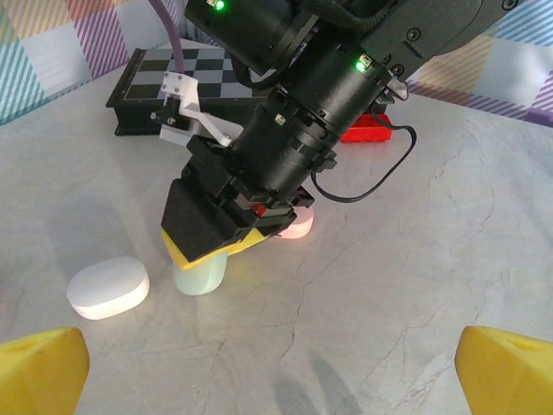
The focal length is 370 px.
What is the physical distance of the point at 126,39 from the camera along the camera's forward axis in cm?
64.3

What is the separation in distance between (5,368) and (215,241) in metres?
0.173

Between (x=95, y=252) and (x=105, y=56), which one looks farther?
(x=105, y=56)

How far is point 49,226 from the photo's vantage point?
351 mm

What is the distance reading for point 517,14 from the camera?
0.518 m

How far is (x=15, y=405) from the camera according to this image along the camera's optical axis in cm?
6.5

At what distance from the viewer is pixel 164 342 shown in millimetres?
271

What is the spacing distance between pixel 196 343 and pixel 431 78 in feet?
1.869

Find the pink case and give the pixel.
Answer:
(297,227)

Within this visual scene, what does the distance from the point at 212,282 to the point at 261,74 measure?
0.163 metres

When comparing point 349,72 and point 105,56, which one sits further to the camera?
point 105,56

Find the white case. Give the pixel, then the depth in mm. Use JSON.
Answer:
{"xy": [108, 287], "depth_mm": 274}

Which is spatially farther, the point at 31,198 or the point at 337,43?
the point at 31,198

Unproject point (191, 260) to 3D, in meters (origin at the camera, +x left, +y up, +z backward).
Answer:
(0.058, -0.036, -0.250)

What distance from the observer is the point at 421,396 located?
0.249 metres

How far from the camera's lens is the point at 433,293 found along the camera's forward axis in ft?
1.014

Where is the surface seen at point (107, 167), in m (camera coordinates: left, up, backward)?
(0.195, 0.046, -0.419)

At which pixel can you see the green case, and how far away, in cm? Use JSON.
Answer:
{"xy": [200, 273], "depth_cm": 28.1}

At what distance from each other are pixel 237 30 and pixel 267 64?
0.024 metres

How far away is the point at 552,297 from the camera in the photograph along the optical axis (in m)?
0.310
